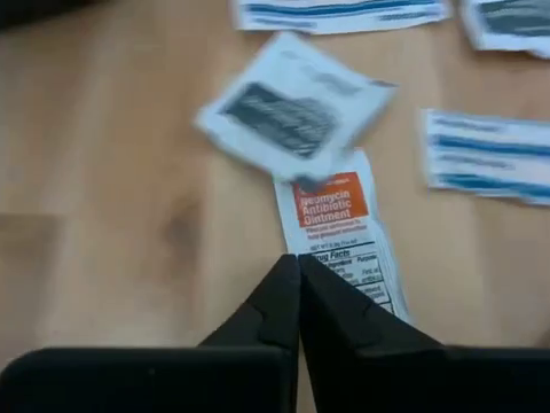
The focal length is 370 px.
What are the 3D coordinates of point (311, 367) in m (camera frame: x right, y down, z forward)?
(0.009, 0.039, 0.089)

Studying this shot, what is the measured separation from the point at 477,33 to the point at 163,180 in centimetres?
12.5

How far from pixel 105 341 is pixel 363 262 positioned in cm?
7.2

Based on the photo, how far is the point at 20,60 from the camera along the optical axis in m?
0.124

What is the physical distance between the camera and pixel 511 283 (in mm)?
106

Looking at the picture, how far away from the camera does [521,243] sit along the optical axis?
11.0 centimetres

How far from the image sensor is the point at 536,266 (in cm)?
10.8

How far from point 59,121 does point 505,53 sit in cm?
15.7

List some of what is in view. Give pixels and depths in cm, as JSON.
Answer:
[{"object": "orange-labelled ointment packet", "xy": [337, 234], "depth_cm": 10.8}]

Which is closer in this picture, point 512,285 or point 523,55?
point 512,285

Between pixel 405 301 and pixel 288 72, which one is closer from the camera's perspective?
pixel 405 301

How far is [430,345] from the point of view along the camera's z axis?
58 mm

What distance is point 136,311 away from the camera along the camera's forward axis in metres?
0.097

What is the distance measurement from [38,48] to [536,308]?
17.7cm

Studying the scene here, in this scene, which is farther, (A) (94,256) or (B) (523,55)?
(B) (523,55)

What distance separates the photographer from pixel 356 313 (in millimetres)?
70

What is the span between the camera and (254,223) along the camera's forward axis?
0.108 metres

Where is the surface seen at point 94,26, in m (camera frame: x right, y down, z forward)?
(-0.065, -0.064, 0.130)
